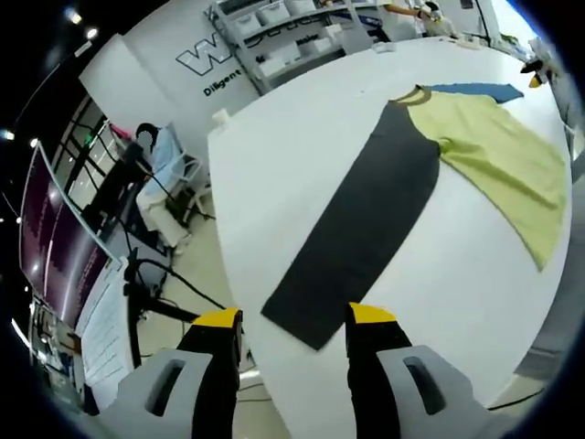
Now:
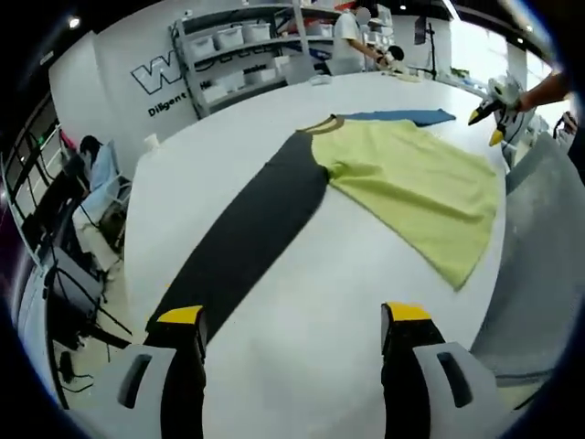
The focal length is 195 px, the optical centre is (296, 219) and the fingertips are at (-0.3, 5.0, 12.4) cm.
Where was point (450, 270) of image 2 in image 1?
[537, 252]
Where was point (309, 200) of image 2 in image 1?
[428, 175]
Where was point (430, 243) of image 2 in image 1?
[525, 226]
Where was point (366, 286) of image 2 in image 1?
[481, 263]
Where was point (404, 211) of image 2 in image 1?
[507, 194]
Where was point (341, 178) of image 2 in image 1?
[449, 154]
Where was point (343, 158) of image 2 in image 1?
[447, 133]
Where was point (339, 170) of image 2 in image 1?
[447, 145]
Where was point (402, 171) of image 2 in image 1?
[497, 152]
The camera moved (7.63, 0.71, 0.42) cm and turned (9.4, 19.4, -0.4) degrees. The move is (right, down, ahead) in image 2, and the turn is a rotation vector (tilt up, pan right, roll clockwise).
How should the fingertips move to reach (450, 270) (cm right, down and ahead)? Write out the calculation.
Same point in image 1: (537, 252)
Lens distortion: too large to triangulate
Depth by eye: about 15.3 cm
Right of the camera: about 16.3 cm
Down from the camera: about 5.4 cm
From the fingertips = (right, down, depth) - fingertips = (16.3, 5.4, 15.3) - (-0.3, 5.0, 12.4) = (16.6, 0.4, 2.9) cm
Is that point where the fingertips would close? no
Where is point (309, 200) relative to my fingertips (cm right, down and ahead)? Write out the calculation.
Same point in image 1: (428, 175)
Lens distortion: too large to triangulate
Depth by eye: about 26.0 cm
Right of the camera = (x - centre x) * depth / focal length = (309 - 296) * 26.0 / 195 = 1.7 cm
Down from the camera = (y - centre y) * depth / focal length = (200 - 219) * 26.0 / 195 = -2.5 cm
From the fingertips = (right, down, depth) - fingertips = (1.7, -2.5, 26.0) - (-0.3, 5.0, 12.4) = (2.0, -7.5, 13.6) cm
Is that point where the fingertips would close? no
